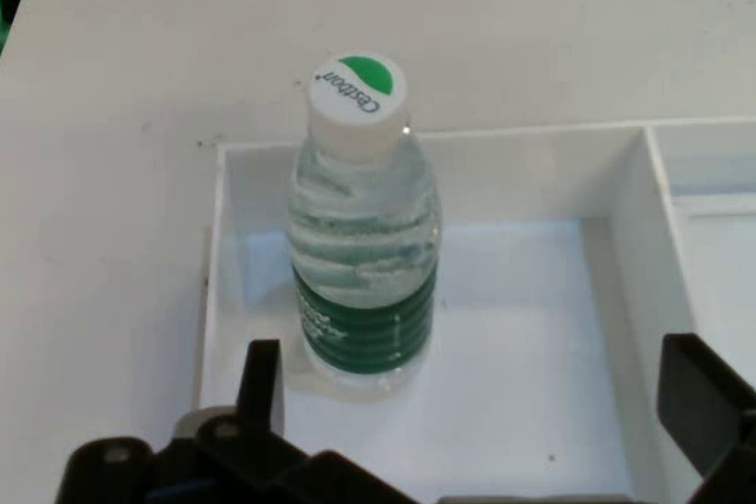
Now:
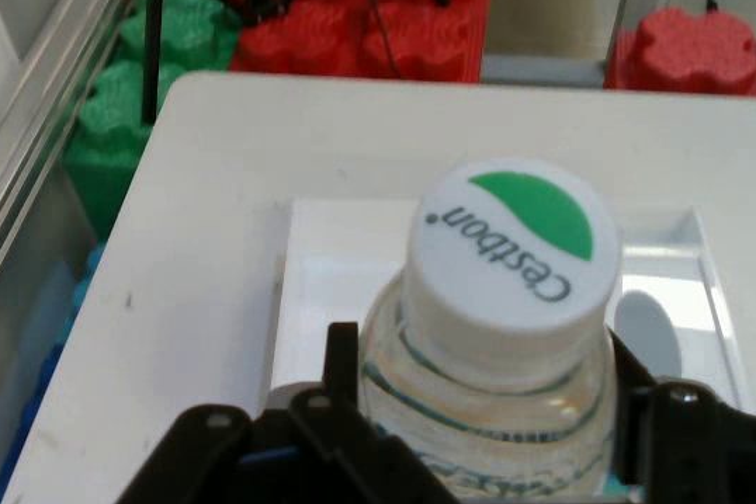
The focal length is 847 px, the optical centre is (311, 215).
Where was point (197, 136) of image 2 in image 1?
[76, 40]
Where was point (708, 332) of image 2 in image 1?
out of view
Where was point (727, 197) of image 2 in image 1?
out of view
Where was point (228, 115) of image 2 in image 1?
[121, 5]
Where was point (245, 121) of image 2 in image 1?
[147, 12]
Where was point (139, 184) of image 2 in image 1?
out of view
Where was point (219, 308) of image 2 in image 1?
[119, 318]
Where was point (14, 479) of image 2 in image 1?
out of view
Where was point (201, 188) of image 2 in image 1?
[85, 122]
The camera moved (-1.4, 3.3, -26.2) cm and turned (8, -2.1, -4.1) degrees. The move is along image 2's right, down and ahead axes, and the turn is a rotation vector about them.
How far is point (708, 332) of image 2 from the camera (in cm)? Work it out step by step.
Match in image 1: out of view, so can't triangulate
Estimated depth: about 56.3 cm
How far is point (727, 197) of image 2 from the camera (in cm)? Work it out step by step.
Match in image 1: out of view, so can't triangulate
Estimated depth: about 73.6 cm
